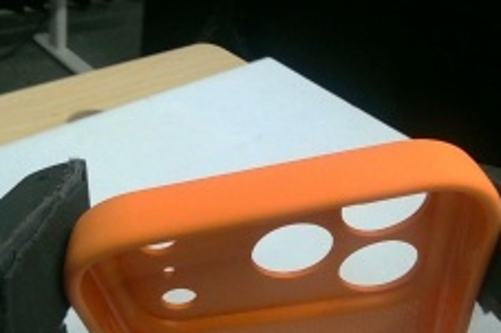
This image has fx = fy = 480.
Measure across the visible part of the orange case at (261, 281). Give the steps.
True span ≈ 7.1 cm
Edges: (67, 281), (480, 281)
Span in the image = 480 - 67 = 413 px
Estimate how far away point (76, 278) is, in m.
0.078
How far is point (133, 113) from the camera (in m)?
0.443
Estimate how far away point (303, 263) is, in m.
0.341
